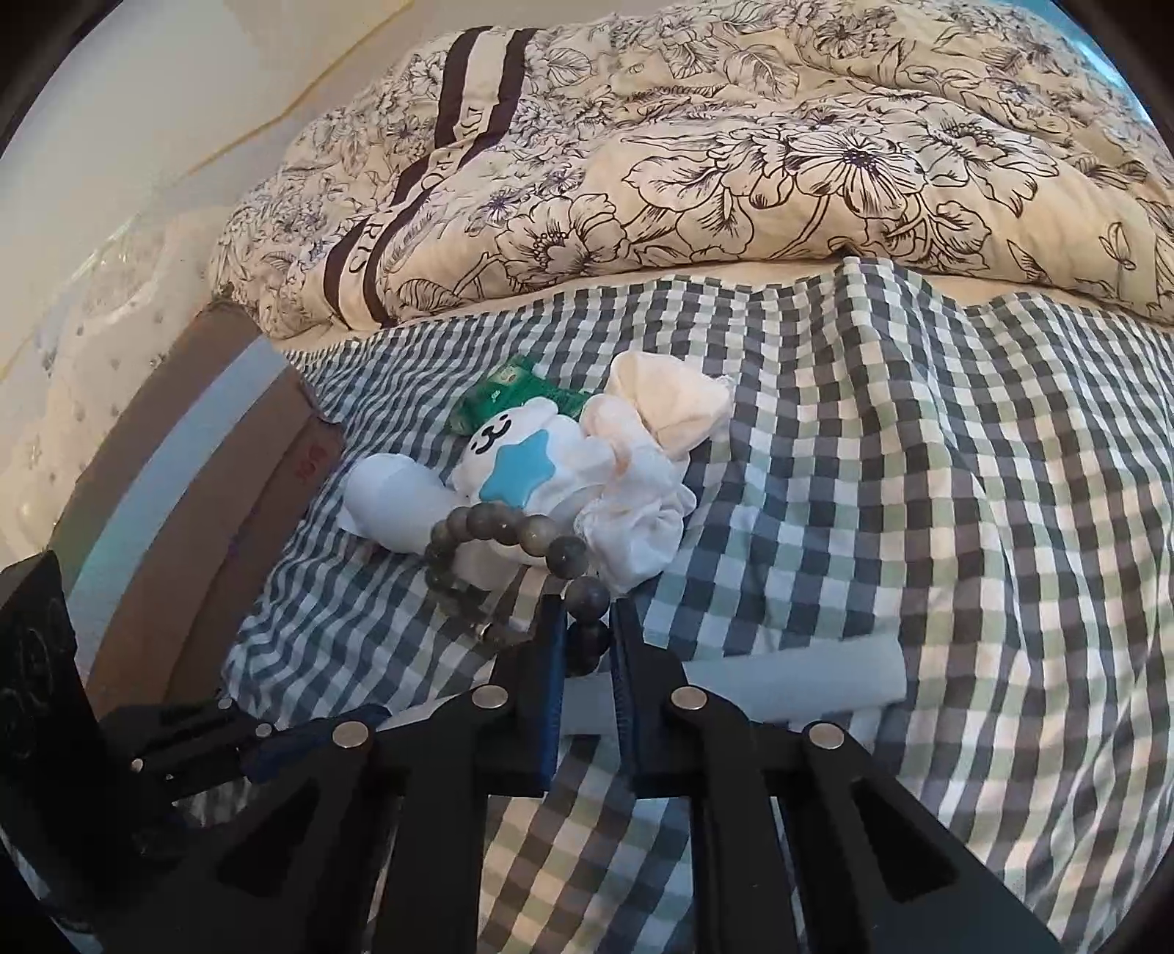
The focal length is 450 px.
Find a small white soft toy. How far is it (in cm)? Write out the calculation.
Pixel: (532, 459)
Endpoints: (508, 503), (571, 418)
Span in the image = sqrt((571 - 508)^2 + (503 - 418)^2) = 106 px
Real span: about 3.5 cm
Distance = focal length * real span / span in the image = 450 * 3.5 / 106 = 14.9 cm
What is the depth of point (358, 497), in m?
0.190
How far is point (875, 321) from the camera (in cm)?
15.6
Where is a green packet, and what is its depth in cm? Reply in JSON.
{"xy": [511, 382], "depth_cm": 20.7}
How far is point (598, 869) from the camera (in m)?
0.100
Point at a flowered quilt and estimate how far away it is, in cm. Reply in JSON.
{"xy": [596, 147], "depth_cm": 30.1}
